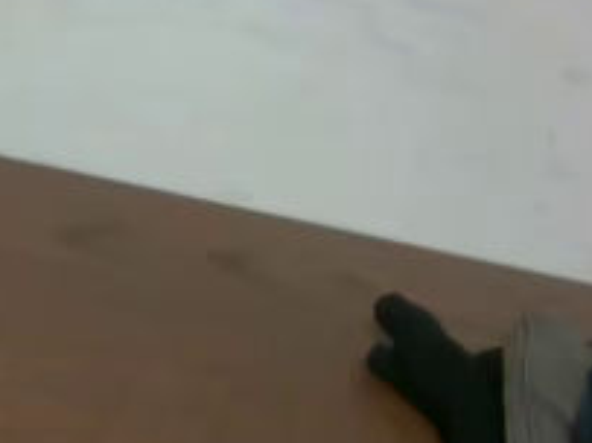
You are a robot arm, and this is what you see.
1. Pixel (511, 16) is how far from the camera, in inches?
23.6 inches
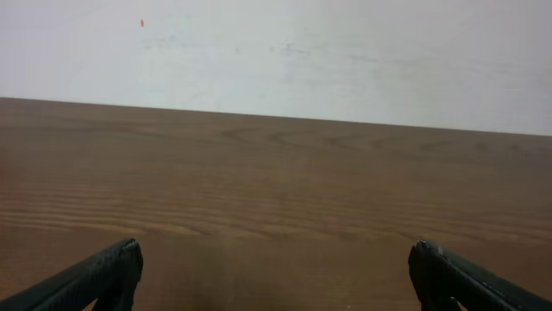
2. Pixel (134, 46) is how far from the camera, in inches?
20.3 inches
